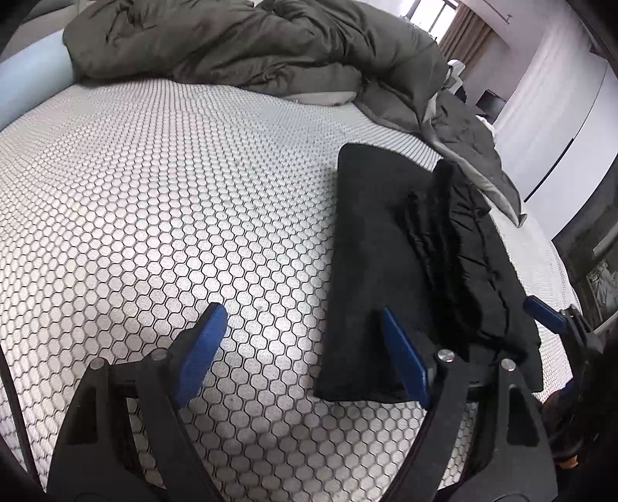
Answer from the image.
(1) Depth to the spot at 379,97, please. Answer in inches. A rough figure will do.
Solution: 19 inches.
(2) Can you tell how far the spot at 165,68 is from the camera (inches)? A rough figure will do.
Solution: 12 inches.
(3) Estimate depth: the spot at 173,194. Answer in inches. A rough figure will do.
Solution: 6 inches.
